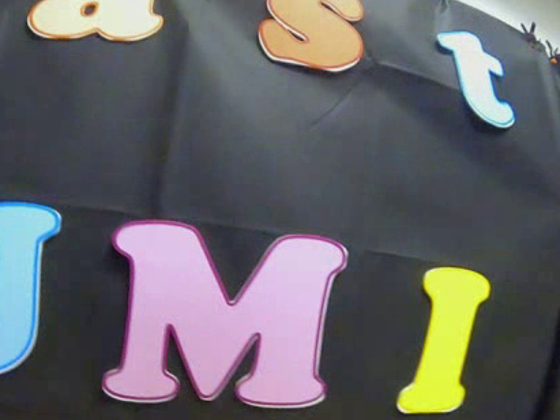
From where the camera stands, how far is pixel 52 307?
568 mm

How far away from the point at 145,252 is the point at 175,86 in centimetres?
28.5

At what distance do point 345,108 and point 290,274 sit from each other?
0.309 m

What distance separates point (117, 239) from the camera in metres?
0.591

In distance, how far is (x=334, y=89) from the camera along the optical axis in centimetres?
68.5

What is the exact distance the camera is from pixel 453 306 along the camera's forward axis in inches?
27.24

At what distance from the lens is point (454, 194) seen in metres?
0.706

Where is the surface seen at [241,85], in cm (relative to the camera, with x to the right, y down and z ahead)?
(-5.1, -22.1, 66.1)

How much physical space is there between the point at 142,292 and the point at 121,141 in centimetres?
25.3

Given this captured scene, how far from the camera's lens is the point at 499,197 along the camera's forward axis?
72.7 centimetres

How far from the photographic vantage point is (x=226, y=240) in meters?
0.634

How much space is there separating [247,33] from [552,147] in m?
0.623

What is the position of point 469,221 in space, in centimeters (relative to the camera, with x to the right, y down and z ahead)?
(32.6, 0.9, 70.9)

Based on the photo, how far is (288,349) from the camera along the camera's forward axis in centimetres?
62.3

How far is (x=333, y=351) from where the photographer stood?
2.142 feet

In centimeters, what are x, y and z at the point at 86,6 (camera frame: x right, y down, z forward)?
(-29.2, -40.6, 61.4)

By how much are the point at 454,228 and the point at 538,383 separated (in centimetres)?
42.4

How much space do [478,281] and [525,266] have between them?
0.388 feet
